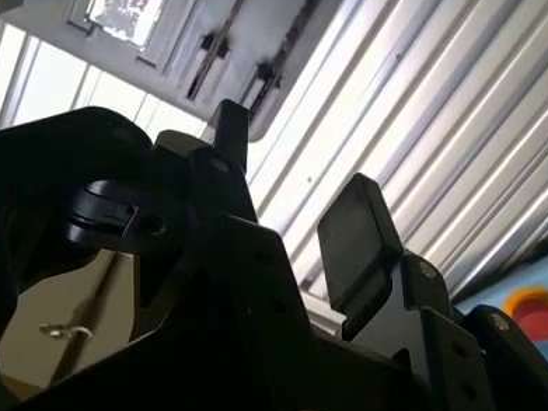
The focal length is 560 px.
the spot at [496, 327] camera distance: 0.112 metres.
Euclidean distance the spot at [416, 164] to the spot at [439, 348]: 0.290 metres.
the spot at [496, 327] → the spot at [529, 215] length: 0.303 metres.
more remote of the spot at [132, 145] and the spot at [529, 215]: The spot at [529, 215].
distance camera to the spot at [206, 155]: 0.115 metres.
the spot at [439, 348] distance from viewpoint: 0.089 metres.
